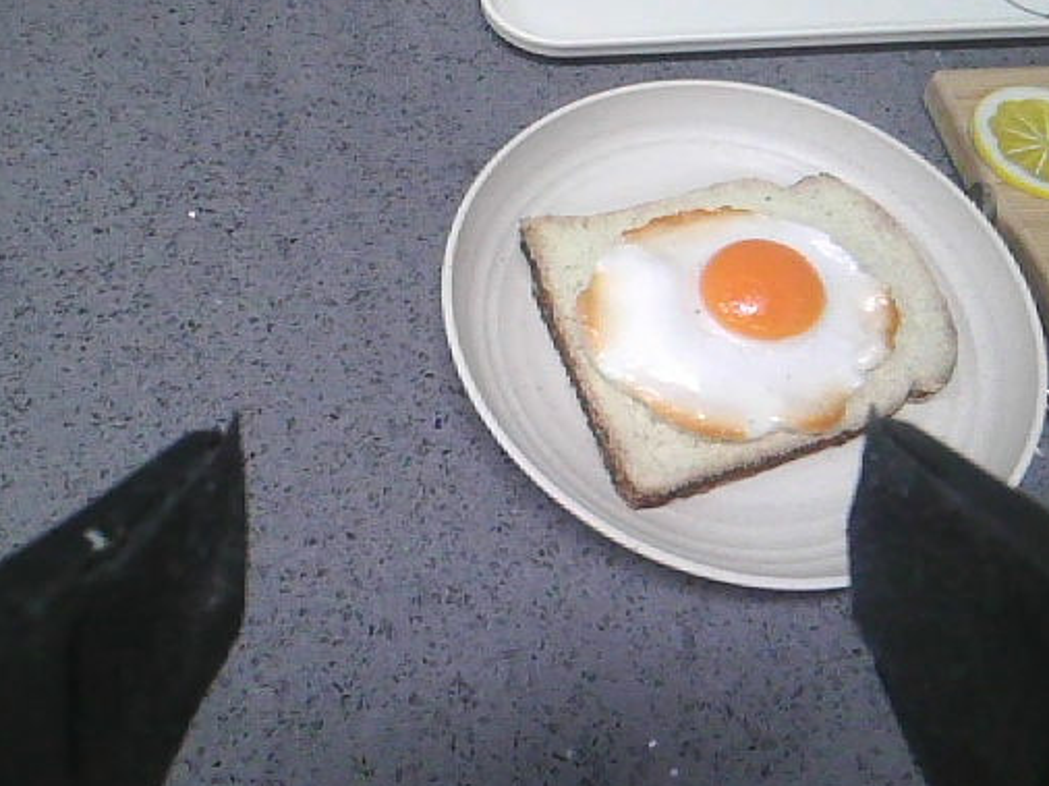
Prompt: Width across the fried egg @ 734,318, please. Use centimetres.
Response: 8.9

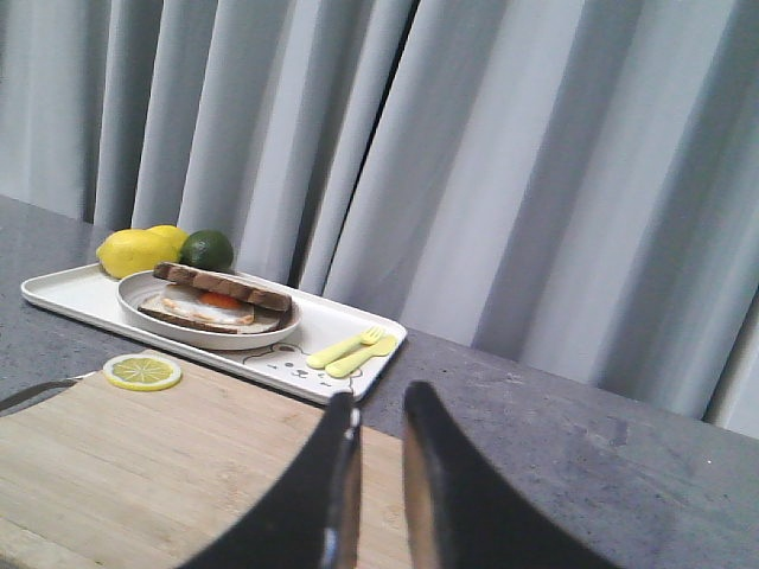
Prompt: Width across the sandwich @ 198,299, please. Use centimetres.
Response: 6.3

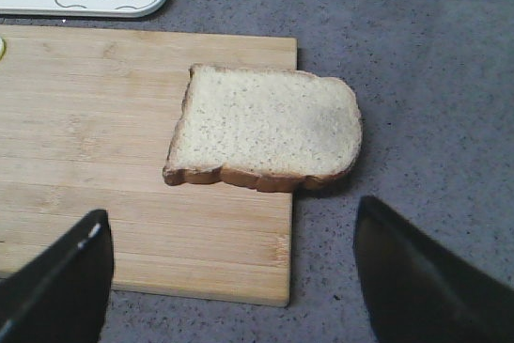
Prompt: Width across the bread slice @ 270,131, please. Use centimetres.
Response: 13.5

